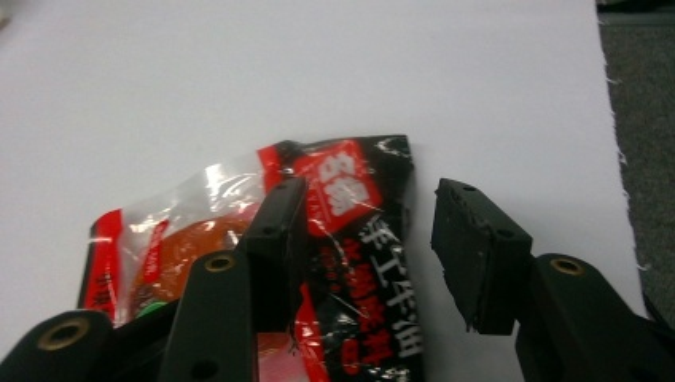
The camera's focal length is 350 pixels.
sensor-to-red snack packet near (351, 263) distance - 0.114 meters
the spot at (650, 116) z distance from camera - 0.870 meters
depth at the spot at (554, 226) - 0.131 meters
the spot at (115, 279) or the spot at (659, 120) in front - the spot at (115, 279)
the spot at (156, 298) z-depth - 0.117 meters
